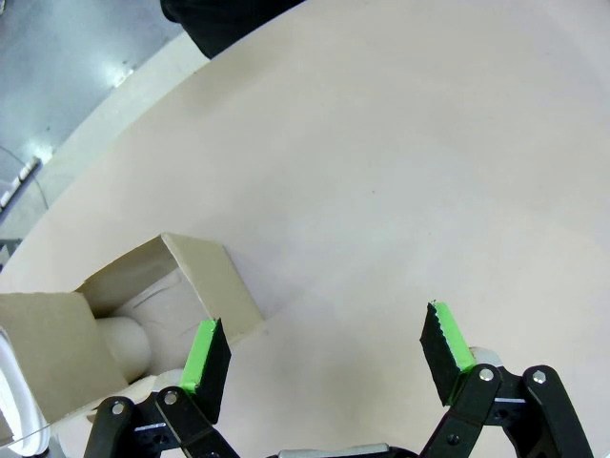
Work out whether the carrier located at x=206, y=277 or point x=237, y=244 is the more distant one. point x=237, y=244
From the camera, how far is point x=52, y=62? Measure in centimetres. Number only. 164.0
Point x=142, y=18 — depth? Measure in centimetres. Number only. 152.1
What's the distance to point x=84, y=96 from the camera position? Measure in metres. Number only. 1.512
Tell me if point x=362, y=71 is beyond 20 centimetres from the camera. yes
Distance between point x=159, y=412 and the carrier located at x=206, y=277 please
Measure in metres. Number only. 0.148
